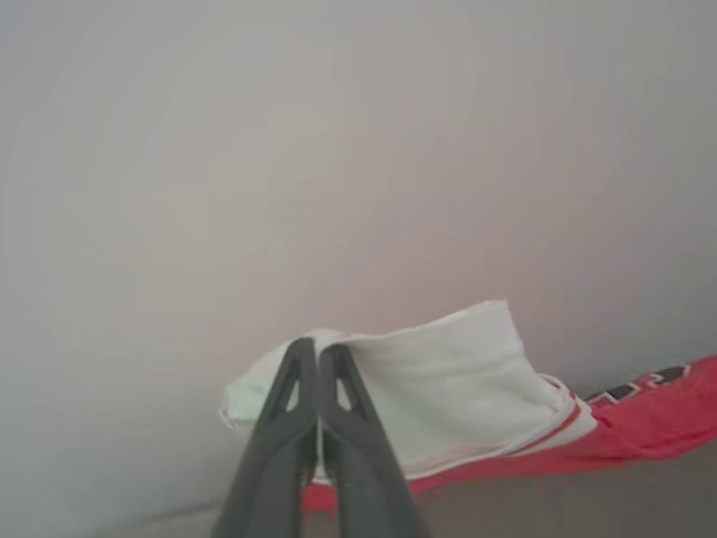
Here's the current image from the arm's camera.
front-most of pixel (x=583, y=44), pixel (x=560, y=369): pixel (x=583, y=44)
Euclidean pixel (x=296, y=8)–pixel (x=487, y=189): 18.6 cm
distant one of pixel (x=638, y=353), pixel (x=677, y=261): pixel (x=638, y=353)
pixel (x=487, y=189) vs pixel (x=296, y=8) farther: pixel (x=487, y=189)
dist pixel (x=638, y=353) to pixel (x=571, y=223): 20.0 cm
pixel (x=583, y=44) → pixel (x=560, y=369) length: 32.1 cm
